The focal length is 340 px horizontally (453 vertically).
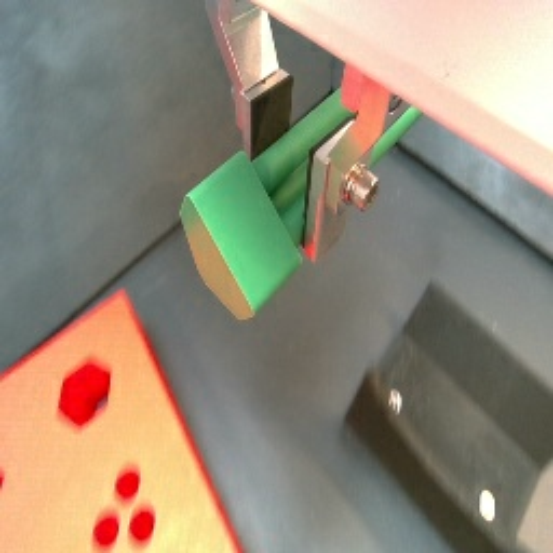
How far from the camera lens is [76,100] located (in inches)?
11.16

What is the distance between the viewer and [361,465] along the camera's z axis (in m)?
0.25

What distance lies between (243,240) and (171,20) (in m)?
0.27

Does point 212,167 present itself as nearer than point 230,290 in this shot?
No

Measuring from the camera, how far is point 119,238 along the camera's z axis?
31.0cm

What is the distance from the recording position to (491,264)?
0.32 m

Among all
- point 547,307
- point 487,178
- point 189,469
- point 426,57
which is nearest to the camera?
point 426,57

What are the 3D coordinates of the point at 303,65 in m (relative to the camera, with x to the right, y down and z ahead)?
(0.039, -0.187, 0.394)

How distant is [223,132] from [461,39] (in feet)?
1.02

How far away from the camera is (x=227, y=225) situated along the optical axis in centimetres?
13.0

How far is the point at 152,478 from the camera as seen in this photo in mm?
201

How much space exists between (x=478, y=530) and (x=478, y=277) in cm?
18.5

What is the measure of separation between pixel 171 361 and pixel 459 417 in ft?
0.76

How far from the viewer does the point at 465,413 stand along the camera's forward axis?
0.842 ft

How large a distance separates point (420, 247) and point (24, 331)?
0.36m

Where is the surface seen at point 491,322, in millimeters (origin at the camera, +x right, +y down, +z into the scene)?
(196, 29, 296)

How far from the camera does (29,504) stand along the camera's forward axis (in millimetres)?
196

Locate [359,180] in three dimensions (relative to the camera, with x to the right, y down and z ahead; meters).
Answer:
(0.032, -0.027, 0.121)

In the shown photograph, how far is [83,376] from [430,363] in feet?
0.87

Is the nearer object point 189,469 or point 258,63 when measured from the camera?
point 258,63

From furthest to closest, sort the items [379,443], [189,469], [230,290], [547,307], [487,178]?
1. [487,178]
2. [547,307]
3. [379,443]
4. [189,469]
5. [230,290]

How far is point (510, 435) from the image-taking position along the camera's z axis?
248 millimetres

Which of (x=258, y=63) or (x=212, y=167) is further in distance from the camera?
(x=212, y=167)
